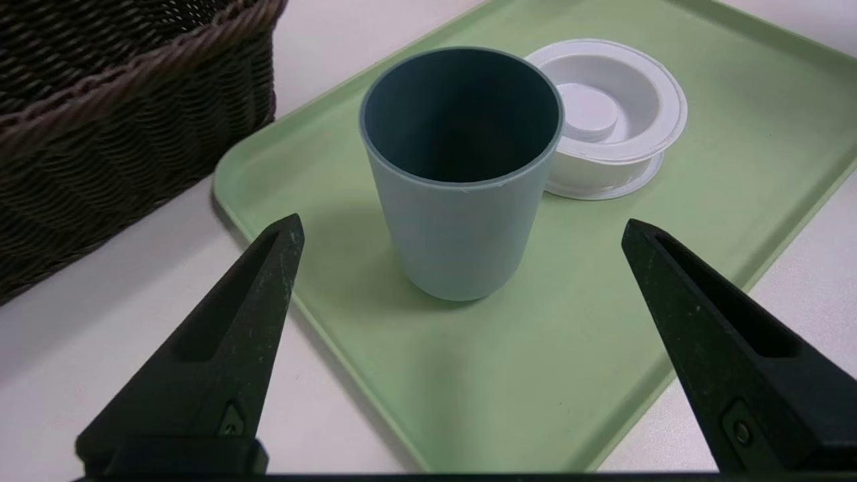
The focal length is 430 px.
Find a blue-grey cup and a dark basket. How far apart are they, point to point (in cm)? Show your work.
Blue-grey cup: at (462, 106), depth: about 18.8 cm
Dark basket: at (138, 75), depth: about 18.3 cm
Difference across the image: about 14.0 cm
Depth difference = 18.8 - 18.3 = 0.5 cm
Distance = sqrt(difference across the image^2 + depth difference^2) = sqrt(14.0^2 + 0.5^2) = 14.0 cm
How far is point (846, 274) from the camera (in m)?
0.225
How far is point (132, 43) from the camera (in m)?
0.326
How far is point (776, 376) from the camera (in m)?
0.069
